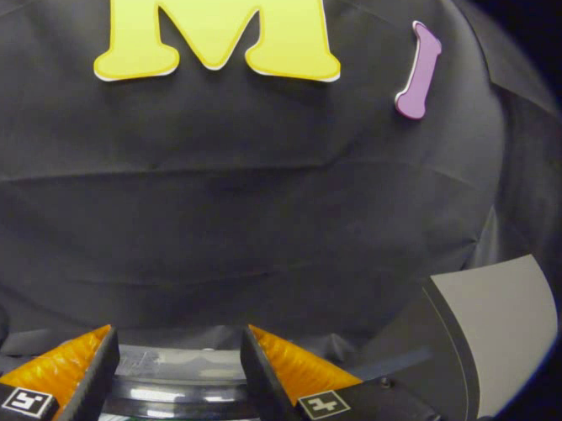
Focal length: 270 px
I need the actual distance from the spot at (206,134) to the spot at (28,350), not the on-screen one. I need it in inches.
I get 37.0 in.

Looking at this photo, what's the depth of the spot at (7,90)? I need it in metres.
About 0.203 m.

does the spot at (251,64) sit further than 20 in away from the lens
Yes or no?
no

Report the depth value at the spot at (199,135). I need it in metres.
It's roughly 0.373 m from the lens.

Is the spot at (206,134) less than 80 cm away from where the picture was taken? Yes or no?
yes

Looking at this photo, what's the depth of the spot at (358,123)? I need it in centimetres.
Estimated at 45.1 cm.

